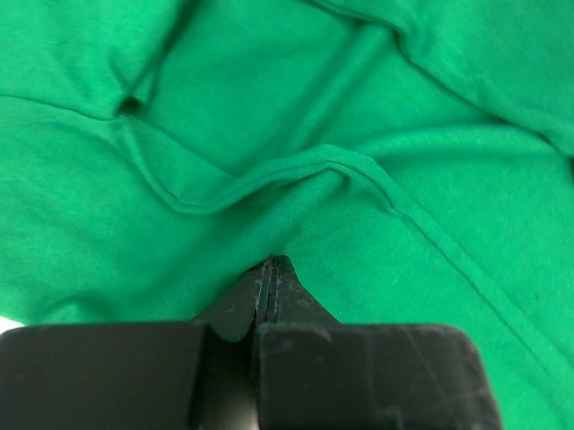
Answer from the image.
Prompt: How much distance separates the camera from the spot at (549, 175), in cm? Just the number.
Response: 16.2

Prompt: How much distance separates the camera from the spot at (370, 205), in cm? Just the number.
Response: 15.6

Prompt: How much distance separates the camera from the spot at (12, 316), in cm? Just the number.
Response: 14.5

Prompt: How much distance separates the camera from the spot at (312, 66), in cm? Just the number.
Response: 14.8

Prompt: How much distance separates the camera from the spot at (479, 193), in cm? Just the number.
Response: 16.0

Prompt: How much distance separates the camera from the spot at (444, 136), in cm? Just the number.
Response: 15.2

Prompt: Please estimate how far the spot at (549, 175) lies from the spot at (370, 205). [cm] Just the number.
Response: 8.7

